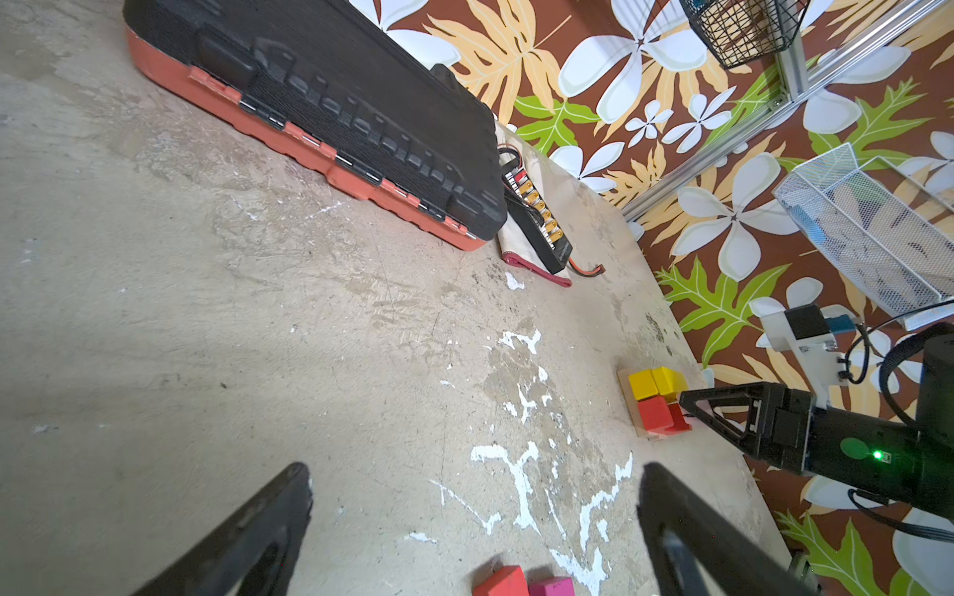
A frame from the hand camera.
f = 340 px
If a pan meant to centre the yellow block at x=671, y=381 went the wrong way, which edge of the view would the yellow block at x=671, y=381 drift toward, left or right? right
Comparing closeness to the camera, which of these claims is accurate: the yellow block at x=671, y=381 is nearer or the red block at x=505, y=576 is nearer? the red block is nearer
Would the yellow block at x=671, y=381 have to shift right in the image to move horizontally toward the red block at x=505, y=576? no
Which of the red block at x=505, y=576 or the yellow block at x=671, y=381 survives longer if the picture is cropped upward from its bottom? the yellow block
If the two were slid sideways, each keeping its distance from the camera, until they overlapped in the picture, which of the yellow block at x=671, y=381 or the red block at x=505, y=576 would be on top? the red block
